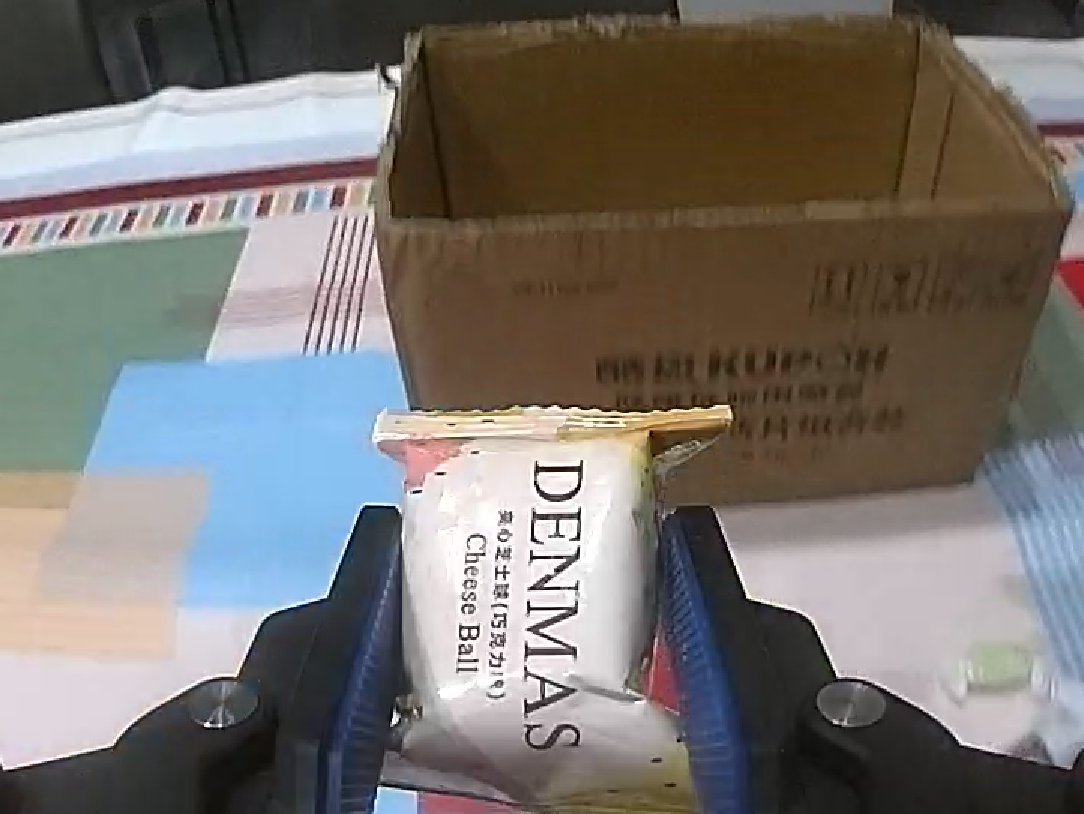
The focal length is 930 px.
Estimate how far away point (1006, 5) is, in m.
2.582
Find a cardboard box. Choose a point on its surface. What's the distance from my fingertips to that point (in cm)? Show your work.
Where the fingertips would meet: pixel (532, 538), depth ≈ 13.1 cm
Cardboard box: pixel (808, 229), depth ≈ 26.6 cm
Forward = object depth - fingertip depth = 26.6 - 13.1 = 13.5 cm
Right of the fingertips ≈ 8.2 cm
Down from the fingertips ≈ -5.5 cm
Distance = √(forward² + right² + down²) = √(13.5² + 8.2² + (-5.5)²) = 16.7 cm
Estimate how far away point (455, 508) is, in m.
0.105
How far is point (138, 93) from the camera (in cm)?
164.5
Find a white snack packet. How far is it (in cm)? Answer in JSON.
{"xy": [524, 506], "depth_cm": 10.4}
